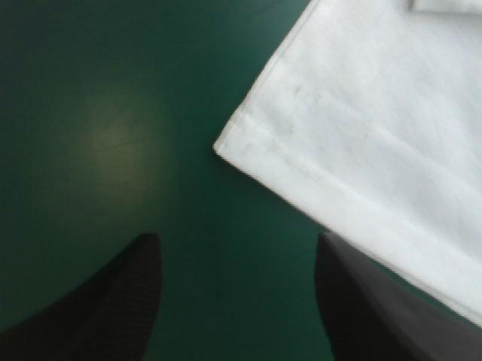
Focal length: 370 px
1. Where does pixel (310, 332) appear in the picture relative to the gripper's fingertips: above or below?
below
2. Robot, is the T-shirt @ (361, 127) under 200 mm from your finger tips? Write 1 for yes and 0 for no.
1
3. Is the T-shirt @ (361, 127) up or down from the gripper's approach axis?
up
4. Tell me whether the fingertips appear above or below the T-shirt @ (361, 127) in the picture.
below
